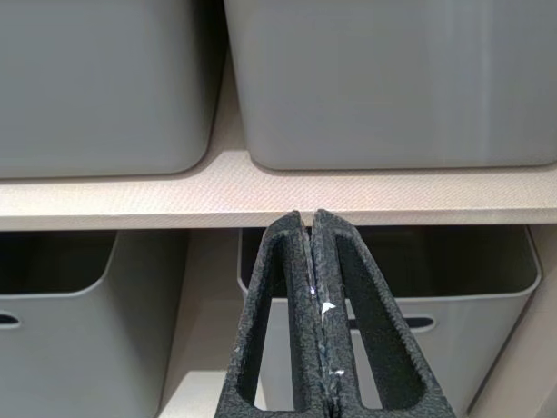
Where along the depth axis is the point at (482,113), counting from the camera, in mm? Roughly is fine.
374
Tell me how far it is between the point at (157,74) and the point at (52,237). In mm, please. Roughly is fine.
521
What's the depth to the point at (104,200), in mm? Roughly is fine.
417
